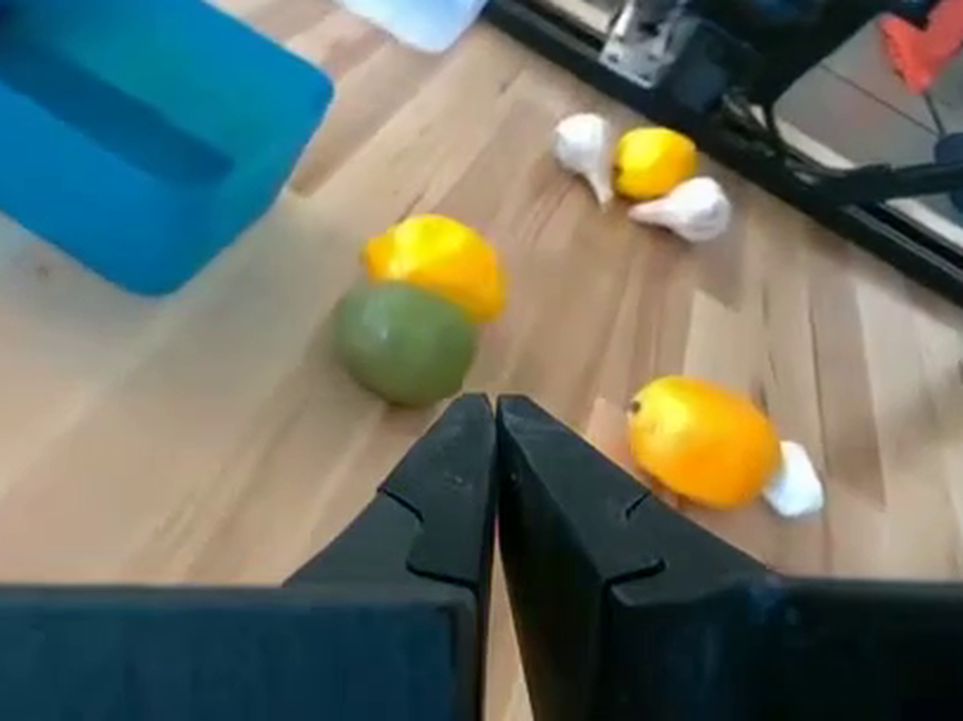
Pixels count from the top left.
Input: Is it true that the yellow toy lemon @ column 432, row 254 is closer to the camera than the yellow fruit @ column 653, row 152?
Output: yes
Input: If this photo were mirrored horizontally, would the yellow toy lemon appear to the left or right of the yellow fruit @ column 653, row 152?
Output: right
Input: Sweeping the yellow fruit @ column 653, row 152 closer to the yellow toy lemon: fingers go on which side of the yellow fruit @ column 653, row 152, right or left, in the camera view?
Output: right
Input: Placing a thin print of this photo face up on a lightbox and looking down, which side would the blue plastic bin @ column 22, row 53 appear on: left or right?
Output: left
